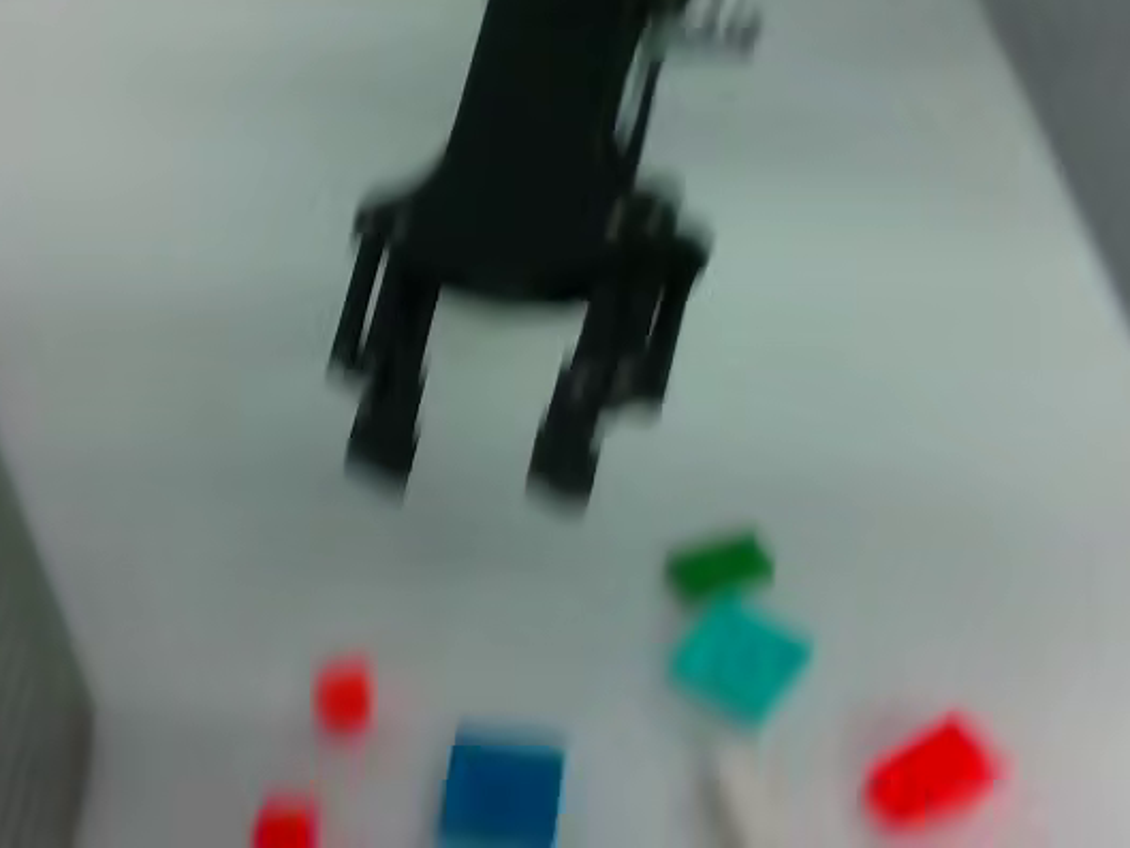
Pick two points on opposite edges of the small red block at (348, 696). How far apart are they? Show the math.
Actual size ~ 1.7 cm
Edges: (315, 696), (372, 696)
Size in pixels = 372 - 315 = 57 px
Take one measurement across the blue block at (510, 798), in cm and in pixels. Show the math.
Actual size ~ 3.2 cm
Edges: (444, 787), (558, 806)
Size in pixels = sqrt((558 - 444)**2 + (806 - 787)**2) = 116 px
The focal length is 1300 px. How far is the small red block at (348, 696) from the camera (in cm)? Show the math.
Depth = focal length * actual size / size in pixels = 1300 * 1.7 / 57 = 38.8 cm
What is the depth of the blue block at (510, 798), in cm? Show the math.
Depth = focal length * actual size / size in pixels = 1300 * 3.2 / 116 = 35.9 cm
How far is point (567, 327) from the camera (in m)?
0.524
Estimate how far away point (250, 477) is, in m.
0.472
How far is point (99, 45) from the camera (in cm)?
73.7
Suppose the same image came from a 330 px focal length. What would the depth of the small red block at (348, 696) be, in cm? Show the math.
Depth = focal length * actual size / size in pixels = 330 * 1.7 / 57 = 9.8 cm
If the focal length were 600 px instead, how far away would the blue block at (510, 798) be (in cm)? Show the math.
Depth = focal length * actual size / size in pixels = 600 * 3.2 / 116 = 16.6 cm
